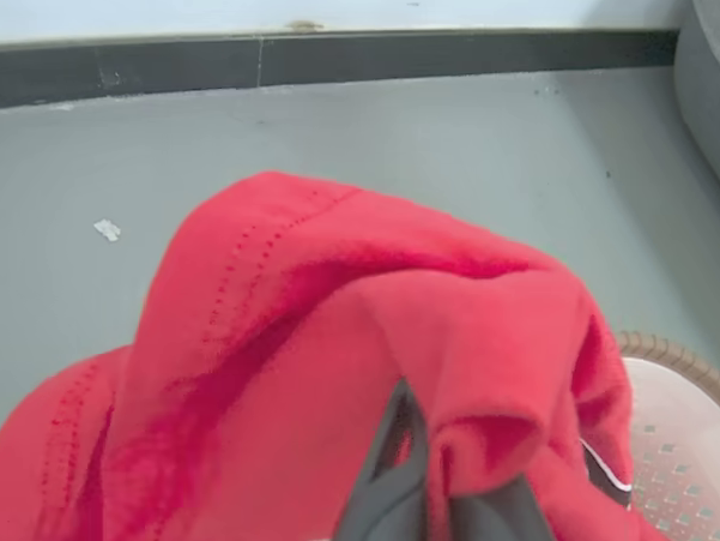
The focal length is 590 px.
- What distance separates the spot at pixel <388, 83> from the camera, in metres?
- 0.541 metres.
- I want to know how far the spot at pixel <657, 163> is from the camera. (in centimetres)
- Somewhere near 57.9 centimetres.
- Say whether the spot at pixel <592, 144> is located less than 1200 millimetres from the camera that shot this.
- Yes
